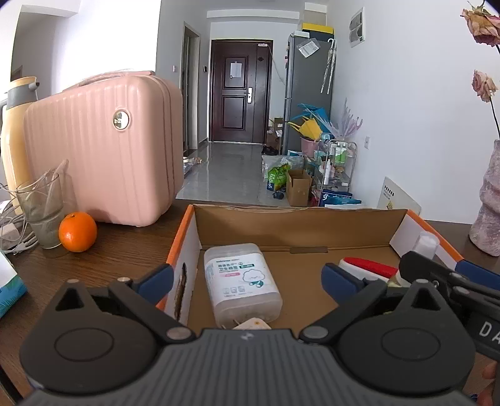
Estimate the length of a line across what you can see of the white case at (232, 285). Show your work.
Physical span ≈ 6.5 cm
Edge pixels: (207, 289), (273, 279)
Span in pixels = √((273 - 207)² + (289 - 279)²) = 67 px
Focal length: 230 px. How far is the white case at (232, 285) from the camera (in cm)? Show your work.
Depth = focal length × physical span / span in pixels = 230 × 6.5 / 67 = 22.3 cm
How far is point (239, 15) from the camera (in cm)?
321.4
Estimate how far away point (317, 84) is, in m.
2.49
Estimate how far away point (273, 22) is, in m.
3.42
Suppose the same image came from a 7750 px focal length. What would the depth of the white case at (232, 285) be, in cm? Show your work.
Depth = focal length × physical span / span in pixels = 7750 × 6.5 / 67 = 751.9 cm
